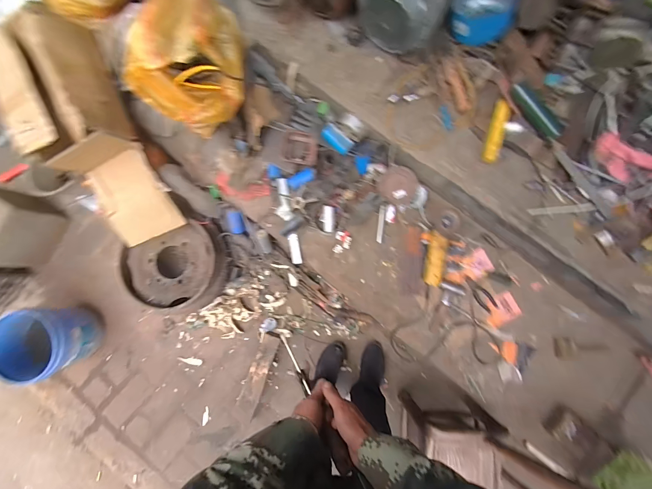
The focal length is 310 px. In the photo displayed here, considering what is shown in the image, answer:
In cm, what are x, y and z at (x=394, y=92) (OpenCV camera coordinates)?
(24.2, -54.1, 108.5)

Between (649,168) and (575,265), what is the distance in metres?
0.348

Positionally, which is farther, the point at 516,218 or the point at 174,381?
the point at 174,381

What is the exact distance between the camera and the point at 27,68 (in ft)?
3.457

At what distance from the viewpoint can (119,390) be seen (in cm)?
139.2

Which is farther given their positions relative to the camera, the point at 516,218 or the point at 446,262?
the point at 446,262

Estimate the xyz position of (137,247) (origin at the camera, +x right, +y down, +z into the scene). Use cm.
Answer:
(-80.1, 1.2, 129.8)

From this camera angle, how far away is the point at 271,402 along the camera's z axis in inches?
52.31

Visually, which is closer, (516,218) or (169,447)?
(516,218)

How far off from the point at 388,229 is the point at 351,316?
0.427m

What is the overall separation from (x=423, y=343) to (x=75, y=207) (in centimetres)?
167.9

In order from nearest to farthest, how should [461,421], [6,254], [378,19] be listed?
[378,19] < [461,421] < [6,254]

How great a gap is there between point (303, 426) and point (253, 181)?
0.929m

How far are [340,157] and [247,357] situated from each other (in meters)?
0.961

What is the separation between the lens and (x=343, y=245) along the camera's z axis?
119.8 centimetres

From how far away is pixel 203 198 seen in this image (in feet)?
4.175

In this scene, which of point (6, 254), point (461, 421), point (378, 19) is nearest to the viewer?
point (378, 19)

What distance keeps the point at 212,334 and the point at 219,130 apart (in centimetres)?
87.7

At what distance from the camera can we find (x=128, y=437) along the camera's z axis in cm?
138.2

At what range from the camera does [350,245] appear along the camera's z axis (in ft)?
4.011

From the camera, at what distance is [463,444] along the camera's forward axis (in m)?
1.026

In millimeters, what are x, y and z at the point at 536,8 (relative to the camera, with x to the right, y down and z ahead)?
(704, -790, 1025)

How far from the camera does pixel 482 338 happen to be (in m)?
1.141
